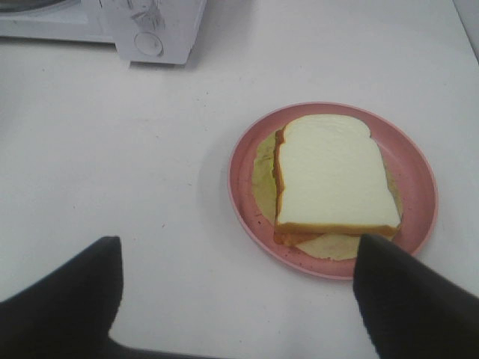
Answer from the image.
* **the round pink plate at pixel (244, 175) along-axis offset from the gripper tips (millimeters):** 278
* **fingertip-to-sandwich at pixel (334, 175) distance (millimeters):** 256
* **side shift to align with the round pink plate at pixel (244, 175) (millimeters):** right: 11
